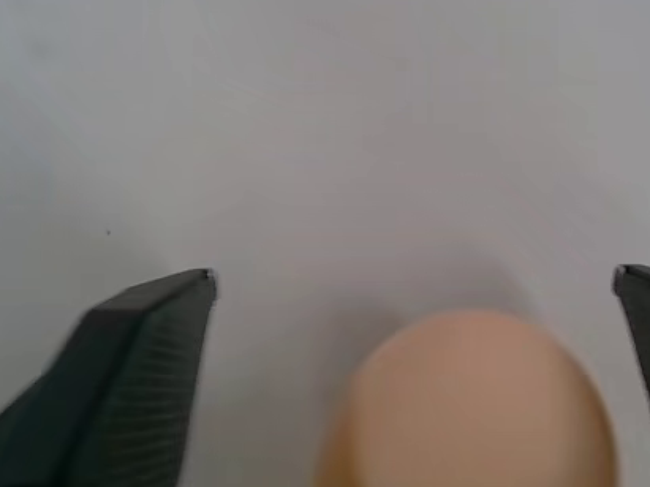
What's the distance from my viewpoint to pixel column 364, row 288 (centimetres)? 11.6 centimetres
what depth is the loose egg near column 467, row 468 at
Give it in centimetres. 7.5 centimetres
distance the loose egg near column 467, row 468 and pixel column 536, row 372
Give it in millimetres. 18 millimetres
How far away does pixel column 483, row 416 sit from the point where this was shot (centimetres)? 7.8 centimetres
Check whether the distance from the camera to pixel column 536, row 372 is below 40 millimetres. no
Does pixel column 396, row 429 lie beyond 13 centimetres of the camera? no
